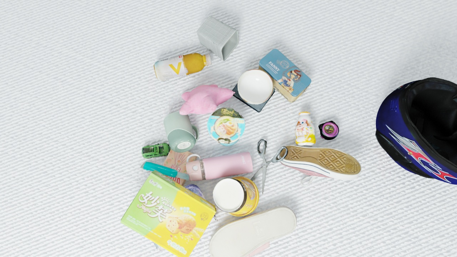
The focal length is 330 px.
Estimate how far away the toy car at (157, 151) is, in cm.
104.6
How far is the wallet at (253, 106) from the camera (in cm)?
108.7
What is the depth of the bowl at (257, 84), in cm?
104.7
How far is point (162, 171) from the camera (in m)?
0.996
